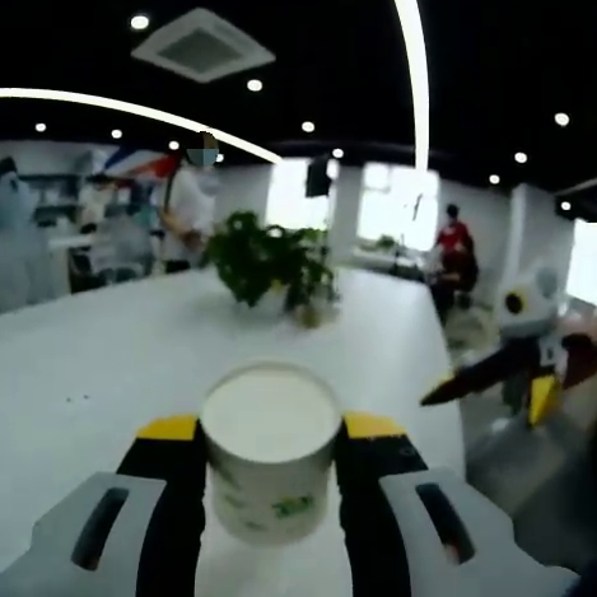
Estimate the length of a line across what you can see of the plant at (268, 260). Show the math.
Real span ≈ 34.3 cm
Edges: (207, 254), (326, 266)
Span in the image = √((326 − 207)² + (266 − 254)²) = 120 px
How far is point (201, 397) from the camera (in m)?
0.431
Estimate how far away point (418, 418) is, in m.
0.395
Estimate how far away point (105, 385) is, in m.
0.413
